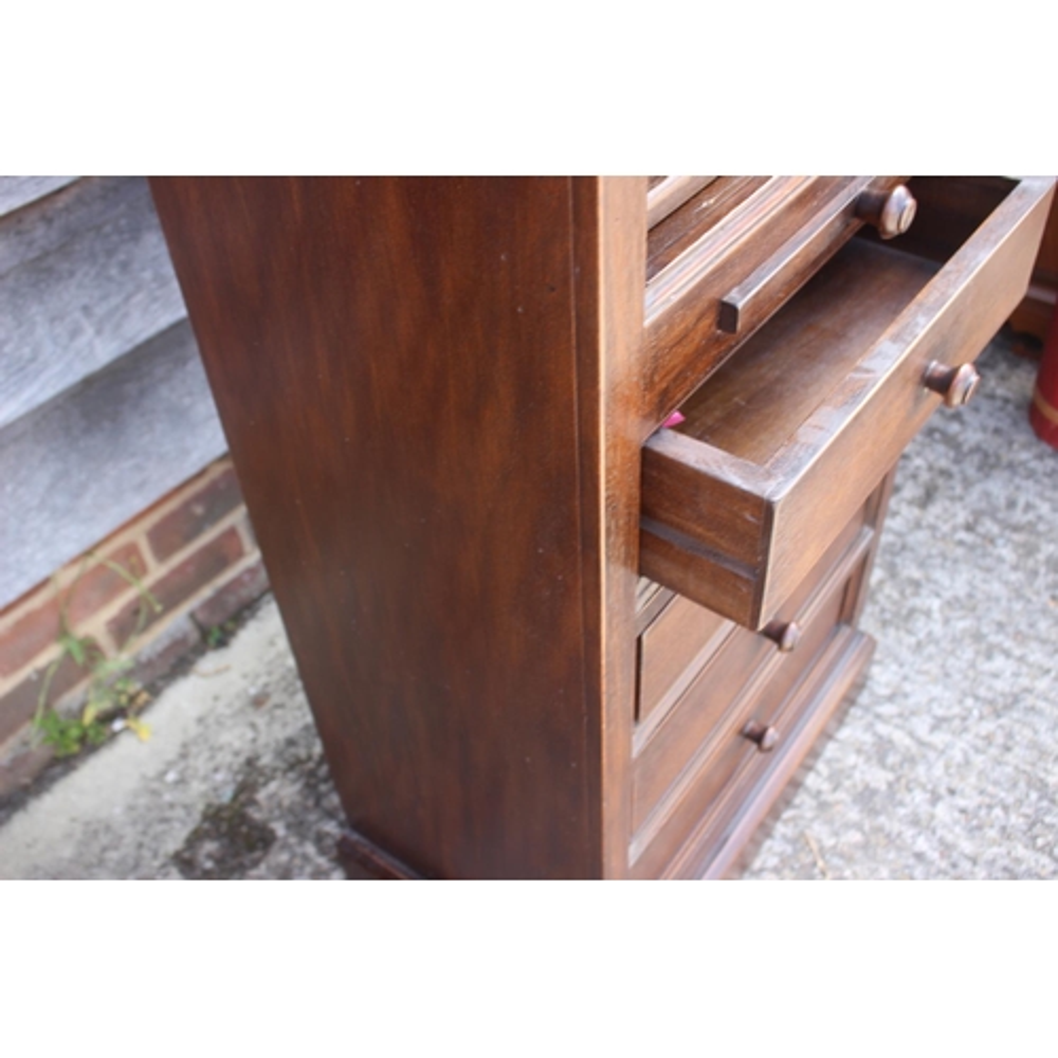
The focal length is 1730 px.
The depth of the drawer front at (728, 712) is 1419 mm.
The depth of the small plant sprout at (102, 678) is 1720 mm.
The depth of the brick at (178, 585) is 1771 mm.
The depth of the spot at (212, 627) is 1831 mm.
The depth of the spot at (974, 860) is 1586 mm.
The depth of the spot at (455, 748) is 1300 mm.
